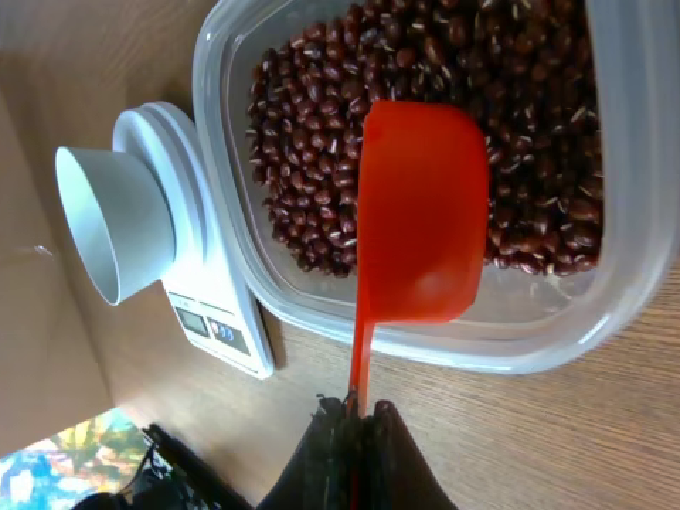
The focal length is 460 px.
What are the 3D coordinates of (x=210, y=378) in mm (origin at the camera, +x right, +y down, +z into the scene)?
(-142, 136, 514)

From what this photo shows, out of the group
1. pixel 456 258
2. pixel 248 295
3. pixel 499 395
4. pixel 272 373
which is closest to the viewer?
pixel 456 258

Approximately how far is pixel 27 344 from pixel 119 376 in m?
0.241

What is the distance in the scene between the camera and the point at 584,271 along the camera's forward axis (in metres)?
0.119

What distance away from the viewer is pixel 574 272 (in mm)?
121

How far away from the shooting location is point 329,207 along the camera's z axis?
172mm

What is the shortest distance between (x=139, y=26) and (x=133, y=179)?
0.495 feet

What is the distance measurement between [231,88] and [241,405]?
36.1cm

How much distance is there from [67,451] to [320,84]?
2938 millimetres

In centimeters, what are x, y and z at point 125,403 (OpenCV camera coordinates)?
(-45.7, 31.7, 100.5)

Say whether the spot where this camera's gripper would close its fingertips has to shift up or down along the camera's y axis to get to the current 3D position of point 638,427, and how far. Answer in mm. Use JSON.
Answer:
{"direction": "down", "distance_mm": 28}

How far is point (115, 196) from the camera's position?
31.3 centimetres

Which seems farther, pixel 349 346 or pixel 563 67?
pixel 349 346

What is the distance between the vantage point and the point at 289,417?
0.386 metres

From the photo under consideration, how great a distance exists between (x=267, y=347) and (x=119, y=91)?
30.3cm

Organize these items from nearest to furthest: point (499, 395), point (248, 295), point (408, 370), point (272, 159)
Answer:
1. point (272, 159)
2. point (499, 395)
3. point (408, 370)
4. point (248, 295)

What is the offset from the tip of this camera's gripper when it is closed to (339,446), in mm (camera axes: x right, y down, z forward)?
(-5, -5, -23)

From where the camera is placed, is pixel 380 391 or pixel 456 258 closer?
pixel 456 258

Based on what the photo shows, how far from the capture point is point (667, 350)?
144 millimetres

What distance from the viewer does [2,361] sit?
99.1 cm

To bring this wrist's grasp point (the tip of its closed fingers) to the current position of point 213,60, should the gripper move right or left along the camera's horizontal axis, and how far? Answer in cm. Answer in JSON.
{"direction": "left", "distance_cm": 5.1}

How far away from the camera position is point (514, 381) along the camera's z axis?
0.196m

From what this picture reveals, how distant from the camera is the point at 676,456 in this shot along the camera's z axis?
152 millimetres

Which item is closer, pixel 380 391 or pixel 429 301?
pixel 429 301

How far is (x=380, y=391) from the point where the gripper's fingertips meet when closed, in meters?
0.188

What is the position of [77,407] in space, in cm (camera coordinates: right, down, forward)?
(-60.2, 35.0, 108.5)

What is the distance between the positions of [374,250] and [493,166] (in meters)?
0.050
